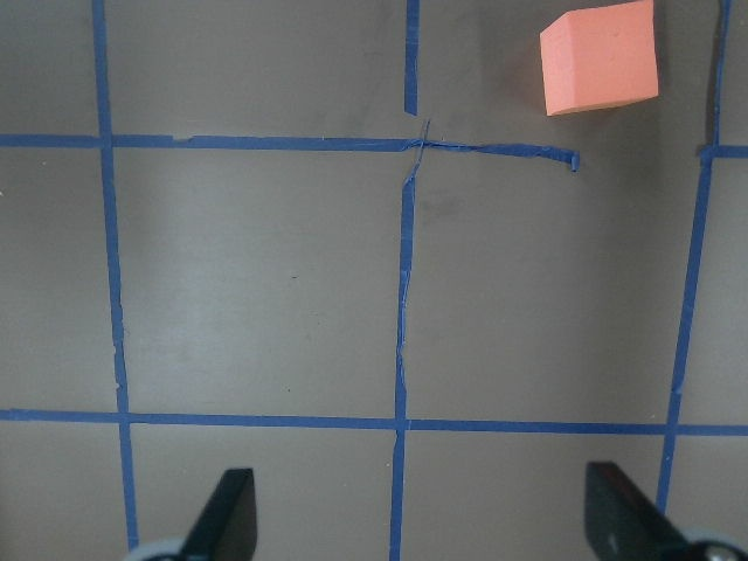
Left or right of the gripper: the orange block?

Right.

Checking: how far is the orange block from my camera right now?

36.2 cm.

